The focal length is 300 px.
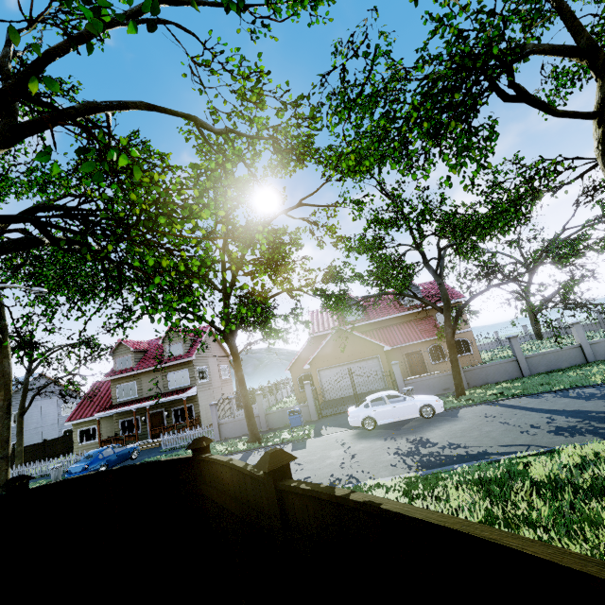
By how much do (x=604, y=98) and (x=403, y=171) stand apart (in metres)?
4.50

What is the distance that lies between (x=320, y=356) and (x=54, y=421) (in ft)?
113

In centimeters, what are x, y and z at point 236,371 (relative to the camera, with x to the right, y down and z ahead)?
(-393, 415, 1808)

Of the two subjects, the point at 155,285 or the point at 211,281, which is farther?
the point at 211,281

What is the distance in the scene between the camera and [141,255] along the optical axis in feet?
18.0

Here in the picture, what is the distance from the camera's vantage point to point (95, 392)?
2827 centimetres

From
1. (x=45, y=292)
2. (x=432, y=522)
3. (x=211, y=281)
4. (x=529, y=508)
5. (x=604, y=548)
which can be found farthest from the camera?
(x=211, y=281)

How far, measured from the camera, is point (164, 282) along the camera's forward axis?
18.7 feet

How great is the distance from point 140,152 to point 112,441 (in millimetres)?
24522

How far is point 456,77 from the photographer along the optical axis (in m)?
7.03

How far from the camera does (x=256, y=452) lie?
15.2m

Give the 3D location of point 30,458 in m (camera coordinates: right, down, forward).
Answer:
(-24.96, 14.28, 27.78)

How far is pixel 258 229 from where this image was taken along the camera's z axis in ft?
19.0

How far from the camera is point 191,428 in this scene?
23984 millimetres

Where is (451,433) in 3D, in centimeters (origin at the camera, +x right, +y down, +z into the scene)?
(549, 483, 1116)

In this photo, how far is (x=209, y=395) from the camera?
91.1 feet

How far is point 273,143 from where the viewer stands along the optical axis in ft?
42.7

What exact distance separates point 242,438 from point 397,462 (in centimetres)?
1213

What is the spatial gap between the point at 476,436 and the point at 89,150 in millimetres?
12392

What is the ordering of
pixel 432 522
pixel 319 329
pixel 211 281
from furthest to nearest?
pixel 319 329 → pixel 211 281 → pixel 432 522

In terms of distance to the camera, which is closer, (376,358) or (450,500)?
(450,500)

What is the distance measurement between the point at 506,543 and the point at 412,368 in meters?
27.9

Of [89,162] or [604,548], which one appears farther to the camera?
[604,548]
